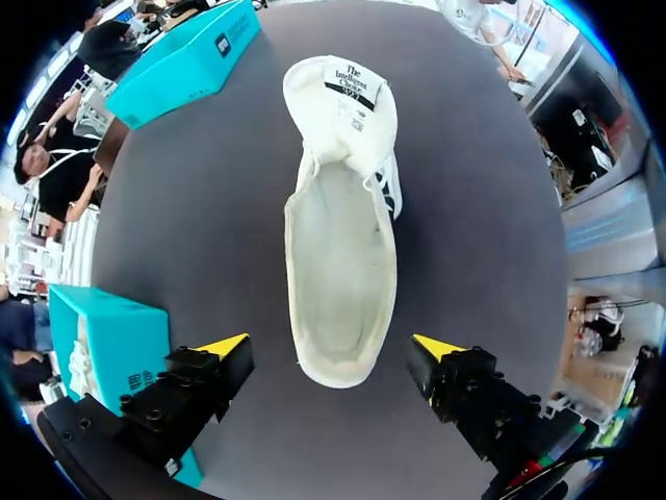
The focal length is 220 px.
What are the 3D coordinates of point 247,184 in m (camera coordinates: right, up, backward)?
(-0.110, 0.091, -0.263)

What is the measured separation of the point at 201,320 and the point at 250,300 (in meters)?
0.08

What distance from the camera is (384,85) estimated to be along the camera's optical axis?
0.09 m

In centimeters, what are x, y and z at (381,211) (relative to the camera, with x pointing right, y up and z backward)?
(3.4, 2.9, -14.6)

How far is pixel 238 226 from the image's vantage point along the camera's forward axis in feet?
0.84

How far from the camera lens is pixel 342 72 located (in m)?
0.09

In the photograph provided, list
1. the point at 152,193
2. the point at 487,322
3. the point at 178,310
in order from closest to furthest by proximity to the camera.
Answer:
the point at 487,322
the point at 178,310
the point at 152,193

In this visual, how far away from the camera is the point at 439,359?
6.9cm

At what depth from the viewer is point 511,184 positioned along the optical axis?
238mm

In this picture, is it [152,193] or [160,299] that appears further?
[152,193]

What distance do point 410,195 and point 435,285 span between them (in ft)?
0.36

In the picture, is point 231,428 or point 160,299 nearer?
point 231,428

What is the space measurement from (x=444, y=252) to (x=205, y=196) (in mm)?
321

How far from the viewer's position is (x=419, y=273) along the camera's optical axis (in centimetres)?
23.2

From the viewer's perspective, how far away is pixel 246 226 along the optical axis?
254 mm

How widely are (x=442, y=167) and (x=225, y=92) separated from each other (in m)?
0.41

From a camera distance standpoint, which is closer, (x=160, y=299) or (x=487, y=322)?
(x=487, y=322)

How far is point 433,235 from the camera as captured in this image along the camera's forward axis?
237 mm

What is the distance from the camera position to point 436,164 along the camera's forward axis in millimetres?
250

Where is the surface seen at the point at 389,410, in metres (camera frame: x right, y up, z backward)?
(0.070, -0.187, -0.210)

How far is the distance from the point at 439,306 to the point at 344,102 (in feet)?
0.73

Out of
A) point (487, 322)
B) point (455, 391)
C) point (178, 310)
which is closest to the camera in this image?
point (455, 391)

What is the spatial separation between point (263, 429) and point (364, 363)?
22.0cm
